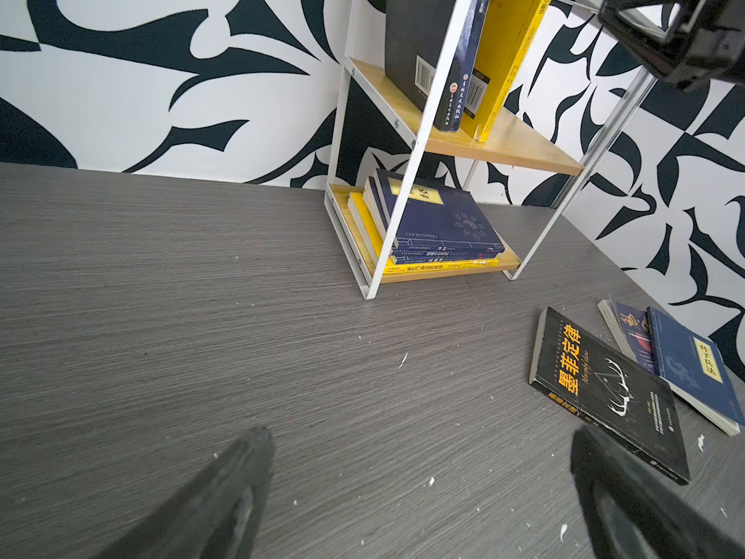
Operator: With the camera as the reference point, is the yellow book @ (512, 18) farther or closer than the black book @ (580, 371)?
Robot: closer
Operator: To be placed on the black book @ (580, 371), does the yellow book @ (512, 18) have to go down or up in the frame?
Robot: down
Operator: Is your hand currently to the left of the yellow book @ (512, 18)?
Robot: yep
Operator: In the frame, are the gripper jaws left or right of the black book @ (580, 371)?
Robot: left
